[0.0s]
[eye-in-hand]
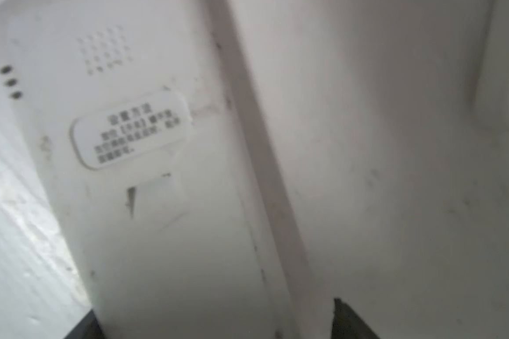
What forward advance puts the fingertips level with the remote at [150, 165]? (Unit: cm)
~0.5cm
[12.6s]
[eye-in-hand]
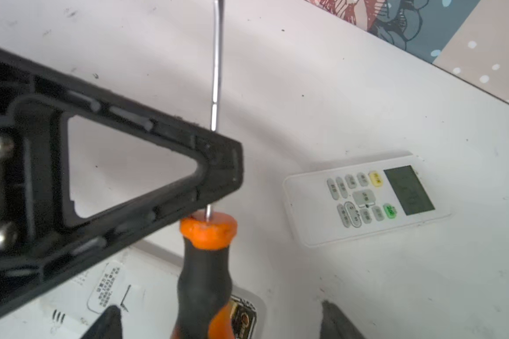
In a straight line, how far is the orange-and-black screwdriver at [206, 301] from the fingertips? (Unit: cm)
~0.7cm
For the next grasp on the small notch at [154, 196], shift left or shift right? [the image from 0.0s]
Left
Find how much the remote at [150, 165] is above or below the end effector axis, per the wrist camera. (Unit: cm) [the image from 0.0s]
Up 5.0cm
